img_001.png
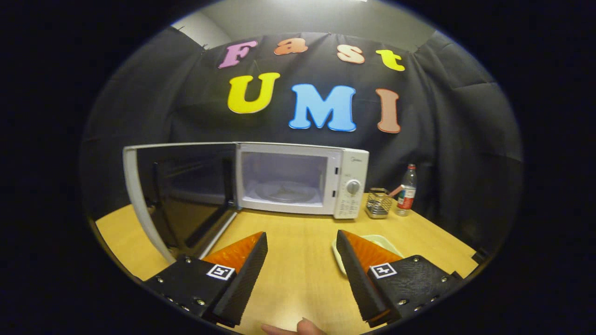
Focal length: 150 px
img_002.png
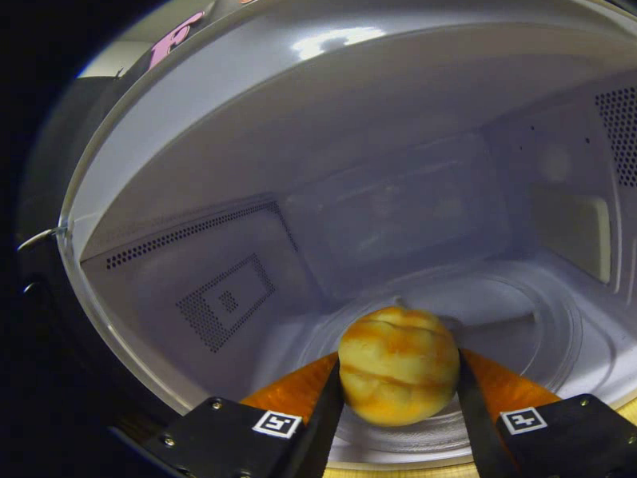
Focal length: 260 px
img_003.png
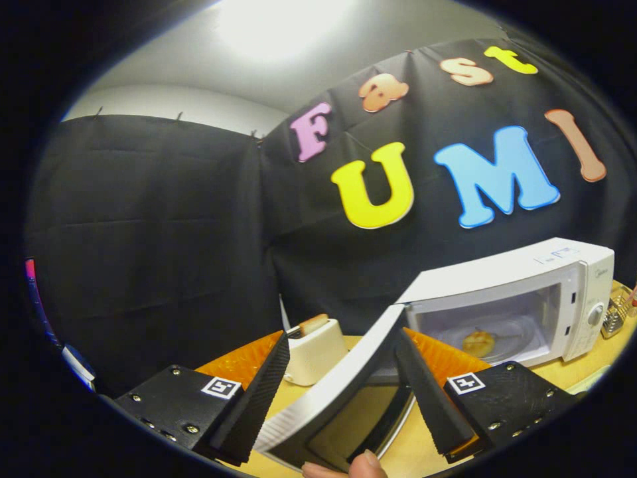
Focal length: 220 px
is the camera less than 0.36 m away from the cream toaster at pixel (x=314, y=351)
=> No.
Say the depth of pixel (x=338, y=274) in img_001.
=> 0.22 m.
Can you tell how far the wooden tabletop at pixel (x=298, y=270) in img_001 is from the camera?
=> 0.23 m.
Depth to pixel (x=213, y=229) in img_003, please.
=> 0.91 m.
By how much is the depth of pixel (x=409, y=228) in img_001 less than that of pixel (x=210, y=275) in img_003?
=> 0.47 m.
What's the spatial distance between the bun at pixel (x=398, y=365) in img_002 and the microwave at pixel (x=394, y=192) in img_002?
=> 0.22 m.
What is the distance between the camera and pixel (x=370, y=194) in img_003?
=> 0.73 m.
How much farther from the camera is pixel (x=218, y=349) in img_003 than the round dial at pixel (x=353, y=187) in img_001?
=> 0.32 m.
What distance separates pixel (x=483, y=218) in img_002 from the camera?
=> 0.25 m.
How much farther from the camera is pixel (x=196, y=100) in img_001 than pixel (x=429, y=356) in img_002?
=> 0.61 m.
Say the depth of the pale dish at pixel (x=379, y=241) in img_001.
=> 0.31 m.
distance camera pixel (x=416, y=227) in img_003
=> 0.63 m.
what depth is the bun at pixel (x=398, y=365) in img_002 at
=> 0.10 m.
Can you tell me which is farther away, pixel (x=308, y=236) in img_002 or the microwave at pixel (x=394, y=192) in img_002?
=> Pixel (x=308, y=236) in img_002.
